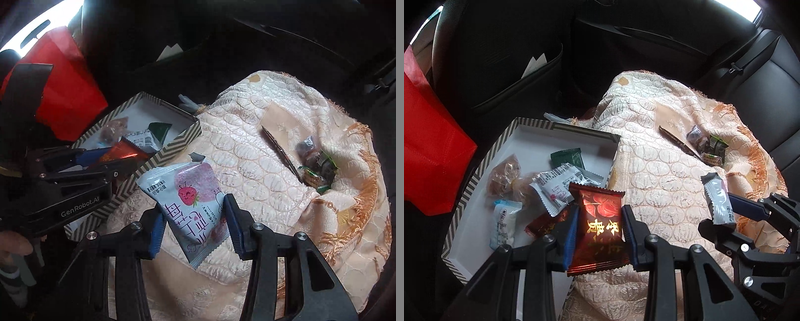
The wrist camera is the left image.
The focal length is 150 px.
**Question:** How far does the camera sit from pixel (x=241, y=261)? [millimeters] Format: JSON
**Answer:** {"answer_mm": 145}

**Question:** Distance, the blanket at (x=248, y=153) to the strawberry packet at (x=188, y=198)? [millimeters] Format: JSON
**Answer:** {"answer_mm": 174}

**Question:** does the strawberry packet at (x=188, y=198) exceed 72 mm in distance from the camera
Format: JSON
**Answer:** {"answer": true}

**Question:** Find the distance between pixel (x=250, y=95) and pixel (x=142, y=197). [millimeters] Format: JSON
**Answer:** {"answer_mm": 324}

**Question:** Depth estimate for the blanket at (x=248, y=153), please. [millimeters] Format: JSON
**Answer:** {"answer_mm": 245}

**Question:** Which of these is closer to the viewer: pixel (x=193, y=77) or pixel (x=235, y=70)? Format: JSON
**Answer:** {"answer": "pixel (x=193, y=77)"}

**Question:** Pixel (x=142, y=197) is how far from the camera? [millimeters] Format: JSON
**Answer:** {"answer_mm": 223}

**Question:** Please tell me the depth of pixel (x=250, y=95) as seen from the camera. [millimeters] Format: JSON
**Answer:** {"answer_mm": 328}

